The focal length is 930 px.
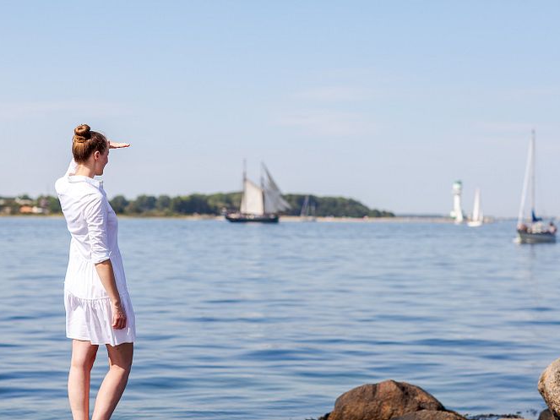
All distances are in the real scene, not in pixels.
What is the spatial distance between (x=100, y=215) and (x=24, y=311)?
732 inches

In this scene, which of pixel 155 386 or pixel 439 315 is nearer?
pixel 155 386

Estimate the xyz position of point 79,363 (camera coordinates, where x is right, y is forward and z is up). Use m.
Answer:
(-1.44, 6.67, -1.11)

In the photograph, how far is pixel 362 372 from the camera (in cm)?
1489

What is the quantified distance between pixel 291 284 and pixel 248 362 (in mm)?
20856

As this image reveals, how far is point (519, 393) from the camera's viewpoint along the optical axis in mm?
13452

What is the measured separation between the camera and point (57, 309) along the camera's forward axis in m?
24.5

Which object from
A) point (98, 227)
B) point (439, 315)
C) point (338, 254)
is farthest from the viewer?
point (338, 254)

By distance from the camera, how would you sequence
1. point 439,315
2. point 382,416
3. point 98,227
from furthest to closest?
1. point 439,315
2. point 382,416
3. point 98,227

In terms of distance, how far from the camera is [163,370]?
1477 cm

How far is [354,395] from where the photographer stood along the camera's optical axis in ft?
32.7

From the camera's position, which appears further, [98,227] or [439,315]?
[439,315]

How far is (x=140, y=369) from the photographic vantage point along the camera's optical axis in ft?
48.9

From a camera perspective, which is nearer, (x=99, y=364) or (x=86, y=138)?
(x=86, y=138)

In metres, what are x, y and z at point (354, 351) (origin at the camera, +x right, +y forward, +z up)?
(1.37, 17.12, -2.62)

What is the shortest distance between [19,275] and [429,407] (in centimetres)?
3121

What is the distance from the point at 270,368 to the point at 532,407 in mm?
4433

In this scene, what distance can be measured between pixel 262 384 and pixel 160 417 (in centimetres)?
247

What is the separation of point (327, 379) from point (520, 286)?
2574 cm

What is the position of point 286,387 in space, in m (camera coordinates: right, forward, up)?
(0.10, 13.56, -2.59)

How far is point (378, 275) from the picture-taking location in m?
42.5

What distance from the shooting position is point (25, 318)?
73.0ft

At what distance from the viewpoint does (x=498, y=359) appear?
650 inches
